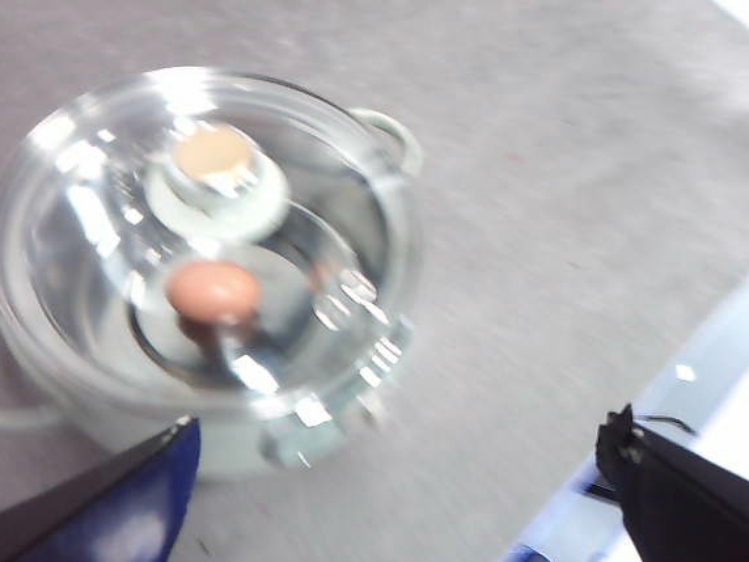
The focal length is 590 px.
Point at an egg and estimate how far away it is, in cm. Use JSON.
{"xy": [211, 291], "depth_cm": 32.7}
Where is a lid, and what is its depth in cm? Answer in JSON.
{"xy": [199, 239], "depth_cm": 31.1}
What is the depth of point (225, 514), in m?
0.41
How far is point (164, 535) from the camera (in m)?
0.11
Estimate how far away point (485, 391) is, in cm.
48.6
